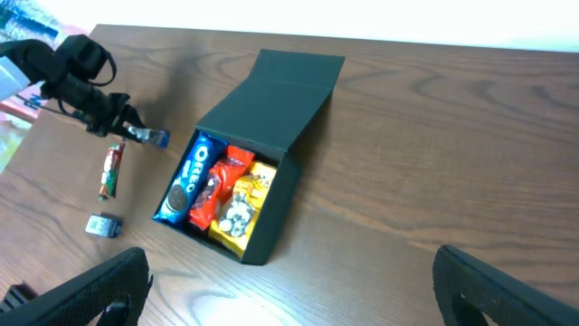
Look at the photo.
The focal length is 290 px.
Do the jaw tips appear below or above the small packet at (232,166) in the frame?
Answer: Below
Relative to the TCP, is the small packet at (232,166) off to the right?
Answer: No
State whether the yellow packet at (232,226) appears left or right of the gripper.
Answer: left
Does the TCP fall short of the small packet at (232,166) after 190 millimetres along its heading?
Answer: Yes
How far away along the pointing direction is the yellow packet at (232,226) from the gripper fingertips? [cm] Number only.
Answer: 31.9
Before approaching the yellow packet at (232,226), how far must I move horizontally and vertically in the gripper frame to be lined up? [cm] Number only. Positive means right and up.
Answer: [-9.1, -22.4]
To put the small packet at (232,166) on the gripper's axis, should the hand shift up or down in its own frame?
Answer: down
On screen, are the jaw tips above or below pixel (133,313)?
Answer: Above
